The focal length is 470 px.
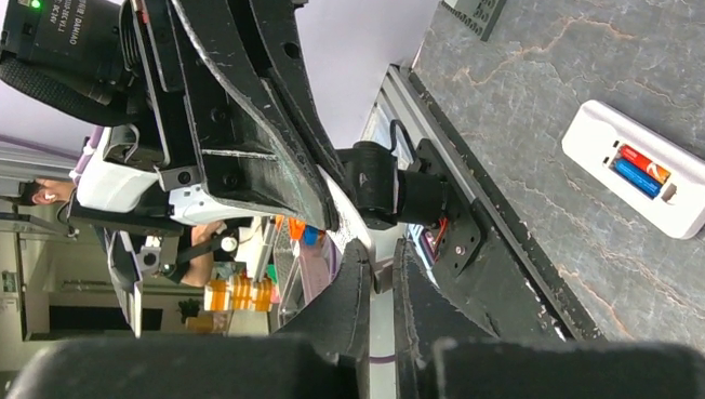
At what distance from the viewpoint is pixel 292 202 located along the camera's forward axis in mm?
178

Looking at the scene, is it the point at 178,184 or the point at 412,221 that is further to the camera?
the point at 412,221

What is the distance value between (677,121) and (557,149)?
11.1 centimetres

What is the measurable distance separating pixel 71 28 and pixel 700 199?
0.364m

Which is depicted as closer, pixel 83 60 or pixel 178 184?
pixel 178 184

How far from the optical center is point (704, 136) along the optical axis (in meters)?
0.283

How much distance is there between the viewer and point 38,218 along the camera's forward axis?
2.581 feet

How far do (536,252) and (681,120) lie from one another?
0.543 feet

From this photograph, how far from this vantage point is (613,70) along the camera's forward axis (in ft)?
1.169

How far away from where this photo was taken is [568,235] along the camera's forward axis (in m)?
0.381

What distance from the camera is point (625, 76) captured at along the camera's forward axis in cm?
34.5

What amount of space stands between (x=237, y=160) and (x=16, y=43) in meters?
0.135

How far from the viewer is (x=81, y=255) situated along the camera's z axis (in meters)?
4.579

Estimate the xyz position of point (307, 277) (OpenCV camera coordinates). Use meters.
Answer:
(-0.083, 0.149, 0.904)

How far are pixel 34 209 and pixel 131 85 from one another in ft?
2.100

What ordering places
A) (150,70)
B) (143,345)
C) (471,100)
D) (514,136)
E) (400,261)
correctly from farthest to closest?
(471,100) > (514,136) > (150,70) > (400,261) > (143,345)

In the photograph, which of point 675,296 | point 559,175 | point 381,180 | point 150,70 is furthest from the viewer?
point 381,180

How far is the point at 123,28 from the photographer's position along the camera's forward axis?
0.254 m

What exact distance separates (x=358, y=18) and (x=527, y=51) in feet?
1.101

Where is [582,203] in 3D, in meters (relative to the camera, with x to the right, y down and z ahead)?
(0.190, 0.004, 0.371)

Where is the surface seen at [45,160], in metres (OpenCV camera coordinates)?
(-0.466, -0.060, 0.746)

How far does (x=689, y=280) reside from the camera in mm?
282

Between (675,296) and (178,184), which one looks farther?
(675,296)
